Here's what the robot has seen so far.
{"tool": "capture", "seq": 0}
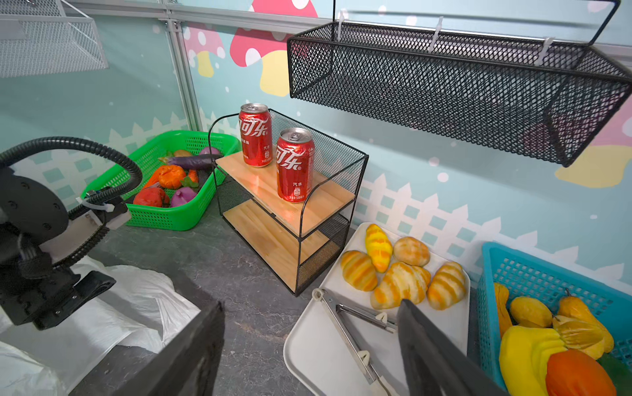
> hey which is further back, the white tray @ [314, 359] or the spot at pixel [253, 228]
spot at pixel [253, 228]
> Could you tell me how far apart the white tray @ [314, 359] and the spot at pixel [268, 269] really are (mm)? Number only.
188
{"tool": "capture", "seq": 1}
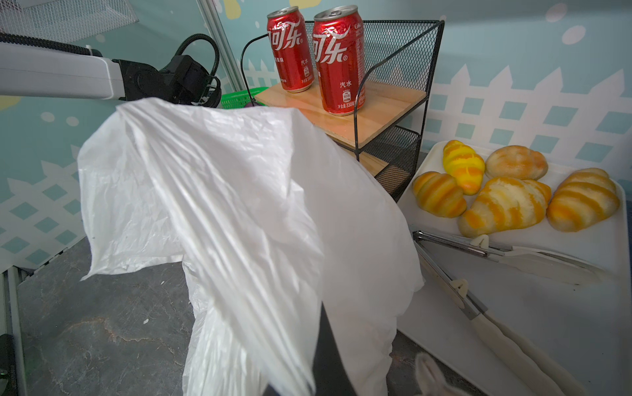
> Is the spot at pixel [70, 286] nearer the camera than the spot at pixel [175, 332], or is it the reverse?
spot at pixel [175, 332]
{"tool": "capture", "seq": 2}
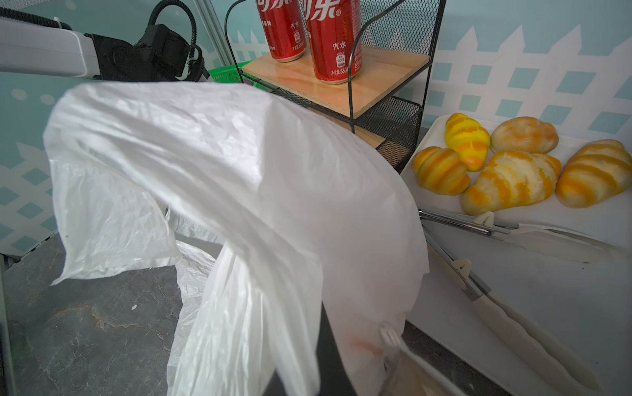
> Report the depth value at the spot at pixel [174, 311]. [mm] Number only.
328
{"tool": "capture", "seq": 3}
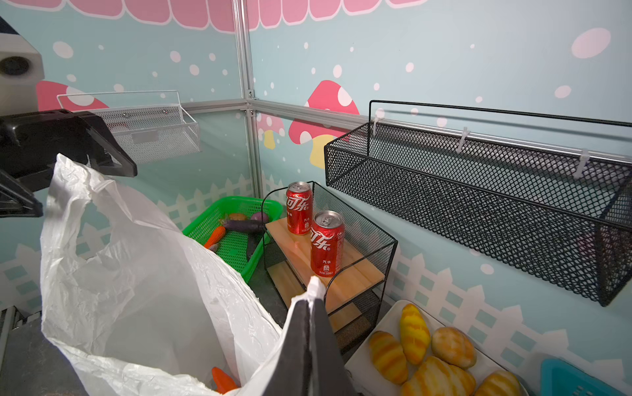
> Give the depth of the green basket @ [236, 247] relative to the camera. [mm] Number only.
750
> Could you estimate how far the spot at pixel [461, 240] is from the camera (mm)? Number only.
292
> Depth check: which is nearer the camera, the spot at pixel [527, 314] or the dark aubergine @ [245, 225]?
spot at pixel [527, 314]
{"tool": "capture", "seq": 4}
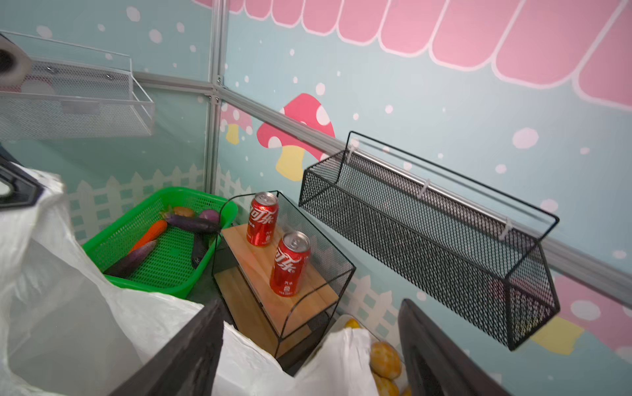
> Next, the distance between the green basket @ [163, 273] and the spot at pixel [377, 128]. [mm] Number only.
645
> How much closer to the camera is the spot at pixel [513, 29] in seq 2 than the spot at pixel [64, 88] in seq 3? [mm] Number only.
197
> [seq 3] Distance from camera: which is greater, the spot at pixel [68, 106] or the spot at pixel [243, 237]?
spot at pixel [243, 237]
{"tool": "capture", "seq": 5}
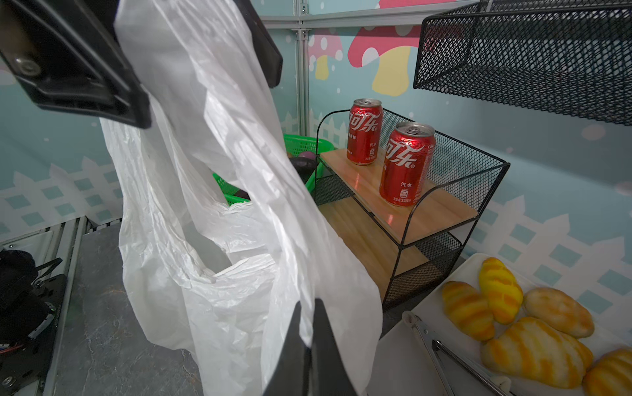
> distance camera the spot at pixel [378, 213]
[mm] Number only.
352
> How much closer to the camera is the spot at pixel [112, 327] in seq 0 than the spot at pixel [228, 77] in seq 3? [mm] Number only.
423
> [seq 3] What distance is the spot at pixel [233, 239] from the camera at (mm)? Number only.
783
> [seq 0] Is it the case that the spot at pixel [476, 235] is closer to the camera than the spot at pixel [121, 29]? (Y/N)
Y
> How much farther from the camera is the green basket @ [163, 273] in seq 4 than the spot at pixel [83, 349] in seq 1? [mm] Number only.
239
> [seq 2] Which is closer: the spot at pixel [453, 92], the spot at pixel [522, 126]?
spot at pixel [522, 126]
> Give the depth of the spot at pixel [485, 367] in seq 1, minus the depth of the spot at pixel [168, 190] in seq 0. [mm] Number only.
-410
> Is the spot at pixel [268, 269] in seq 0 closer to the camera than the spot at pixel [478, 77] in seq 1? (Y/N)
N
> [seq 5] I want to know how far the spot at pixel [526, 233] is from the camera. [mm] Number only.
417
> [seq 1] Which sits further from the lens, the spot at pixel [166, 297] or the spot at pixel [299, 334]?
spot at pixel [166, 297]
